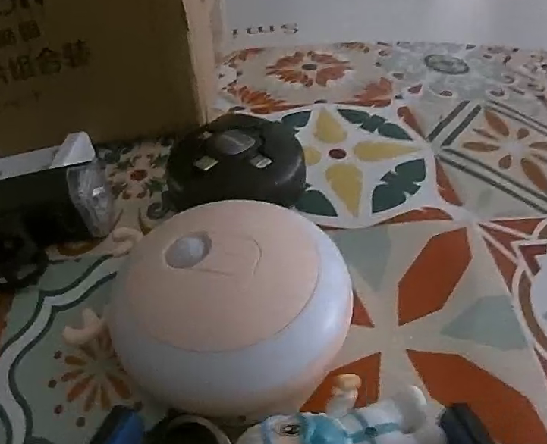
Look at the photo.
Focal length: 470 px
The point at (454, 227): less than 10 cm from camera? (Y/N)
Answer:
N.
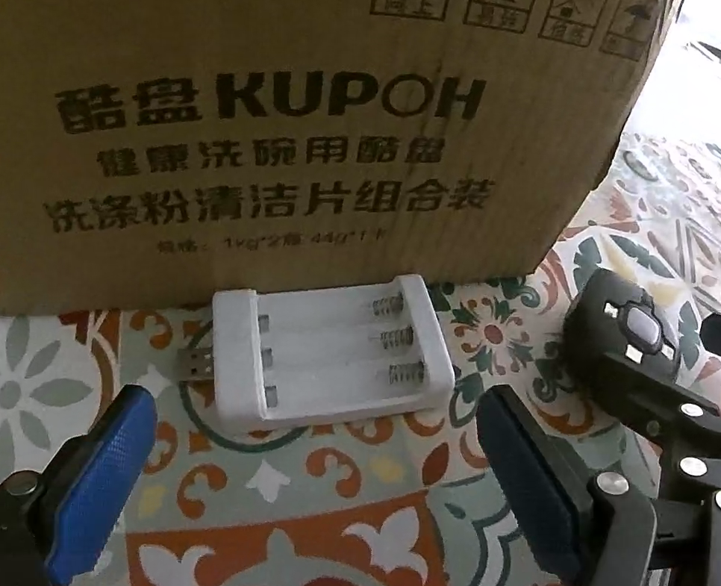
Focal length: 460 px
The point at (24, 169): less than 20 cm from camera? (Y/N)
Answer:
Y.
